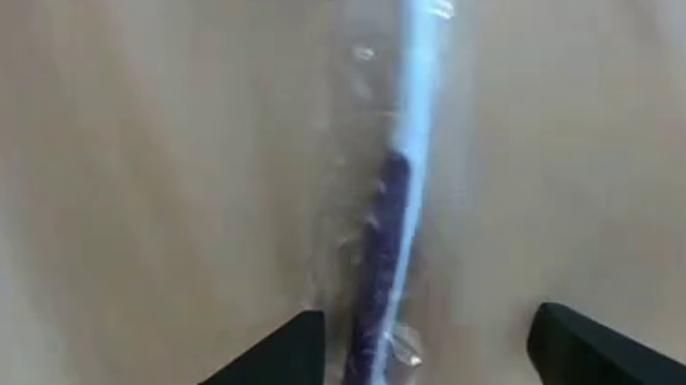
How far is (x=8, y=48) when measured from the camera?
0.117 m

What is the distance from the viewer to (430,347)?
11.1cm

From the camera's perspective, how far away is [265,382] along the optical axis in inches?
3.00

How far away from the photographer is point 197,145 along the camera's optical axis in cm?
11.4

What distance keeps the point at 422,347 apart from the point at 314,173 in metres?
0.039

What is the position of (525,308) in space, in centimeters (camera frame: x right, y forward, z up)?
(3.4, 10.7, -2.2)

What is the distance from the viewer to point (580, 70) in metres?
0.102

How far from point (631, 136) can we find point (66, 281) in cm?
10.9

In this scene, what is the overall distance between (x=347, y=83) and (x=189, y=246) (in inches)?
1.68

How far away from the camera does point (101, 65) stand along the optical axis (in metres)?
0.115

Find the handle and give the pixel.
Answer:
(354, 371)

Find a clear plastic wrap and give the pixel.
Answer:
(384, 228)

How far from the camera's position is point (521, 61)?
0.339 ft

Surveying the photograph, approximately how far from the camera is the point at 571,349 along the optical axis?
0.089 metres

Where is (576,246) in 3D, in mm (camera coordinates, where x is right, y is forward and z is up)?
(42, 105, -10)

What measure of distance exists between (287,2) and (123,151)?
0.041 m
